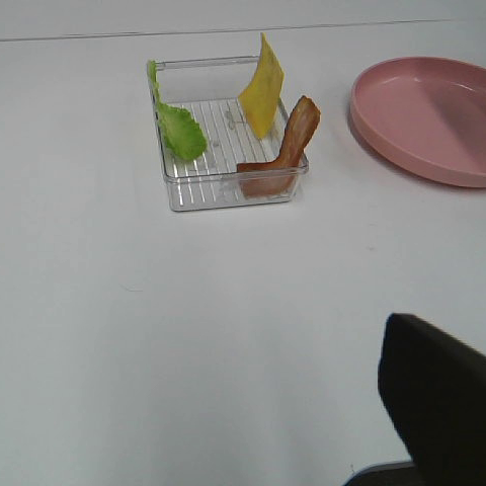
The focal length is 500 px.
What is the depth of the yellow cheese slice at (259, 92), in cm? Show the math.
Real span ≈ 8.6 cm
Endpoints: (251, 128), (270, 48)
Apparent span = sqrt((270 - 251)^2 + (128 - 48)^2) = 82 px
Distance = focal length * real span / apparent span = 500 * 8.6 / 82 = 52.4 cm
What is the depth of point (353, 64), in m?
0.651
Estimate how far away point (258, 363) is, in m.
0.378
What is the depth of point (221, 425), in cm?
34.7
